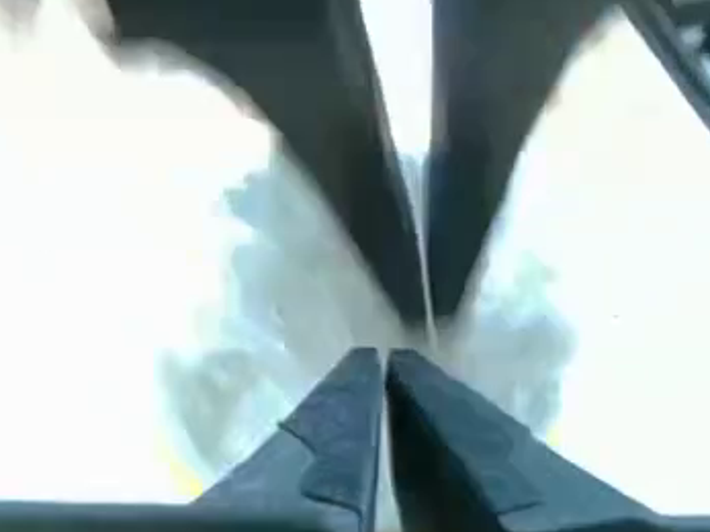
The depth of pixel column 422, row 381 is 8.9 centimeters.
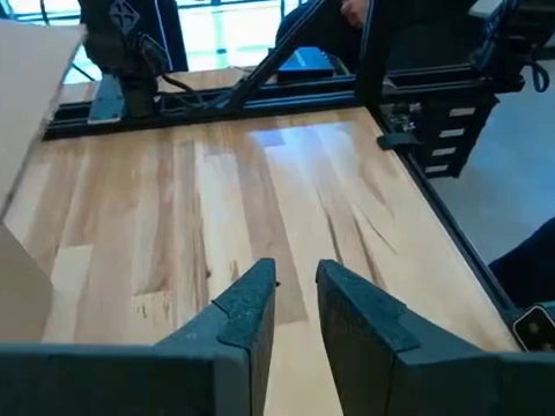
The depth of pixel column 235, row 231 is 43.6 centimeters.
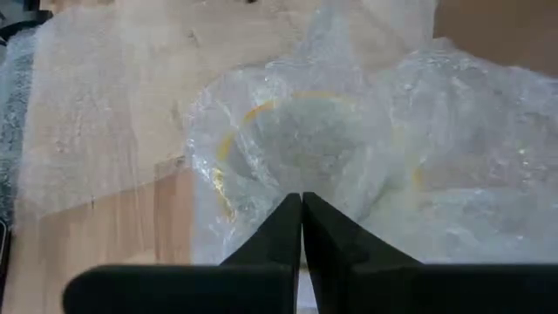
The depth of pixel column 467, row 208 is 21.6 centimeters.
